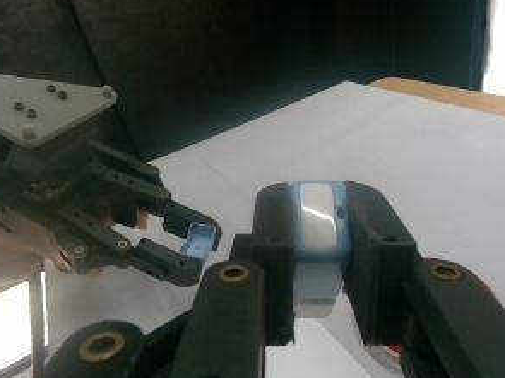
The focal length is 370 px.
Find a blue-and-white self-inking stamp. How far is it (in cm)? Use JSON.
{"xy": [317, 195], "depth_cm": 9.6}
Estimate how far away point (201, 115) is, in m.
1.225
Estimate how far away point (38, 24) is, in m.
0.955
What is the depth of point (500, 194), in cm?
31.0
